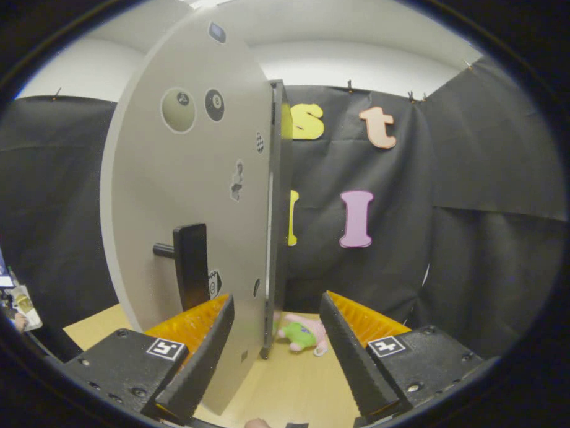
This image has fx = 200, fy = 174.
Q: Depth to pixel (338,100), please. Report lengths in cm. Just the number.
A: 89.7
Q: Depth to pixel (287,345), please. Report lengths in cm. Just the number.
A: 59.8
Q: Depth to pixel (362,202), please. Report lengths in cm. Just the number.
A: 92.0
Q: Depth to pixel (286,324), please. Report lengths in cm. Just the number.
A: 64.7
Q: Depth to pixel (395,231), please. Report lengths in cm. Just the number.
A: 89.8
